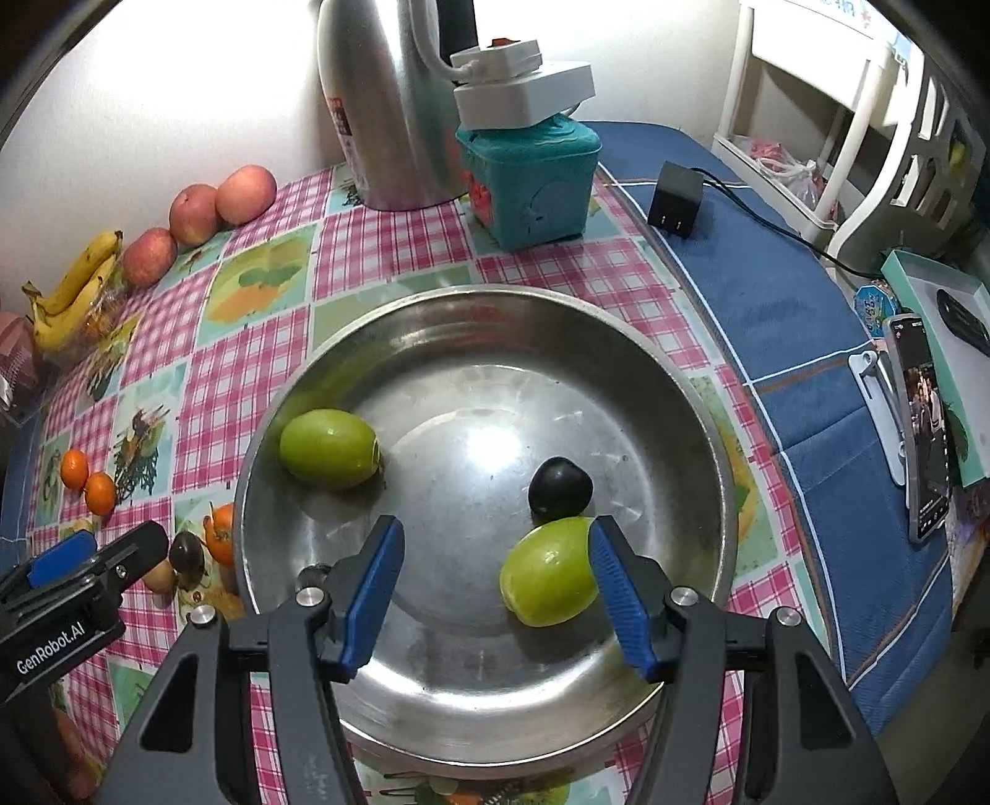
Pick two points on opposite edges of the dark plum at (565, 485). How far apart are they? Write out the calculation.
Real size ≈ 2.9 cm
Opposite edges: (528, 496), (591, 479)
Size in pixels = sqrt((591 - 528)^2 + (496 - 479)^2) = 65 px
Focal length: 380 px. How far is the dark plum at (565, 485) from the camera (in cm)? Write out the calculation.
Depth = focal length * real size / size in pixels = 380 * 2.9 / 65 = 17.0 cm
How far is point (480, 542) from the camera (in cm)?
17.6
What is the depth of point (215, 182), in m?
0.302
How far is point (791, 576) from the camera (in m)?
0.149
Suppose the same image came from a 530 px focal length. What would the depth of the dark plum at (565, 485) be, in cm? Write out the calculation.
Depth = focal length * real size / size in pixels = 530 * 2.9 / 65 = 23.6 cm
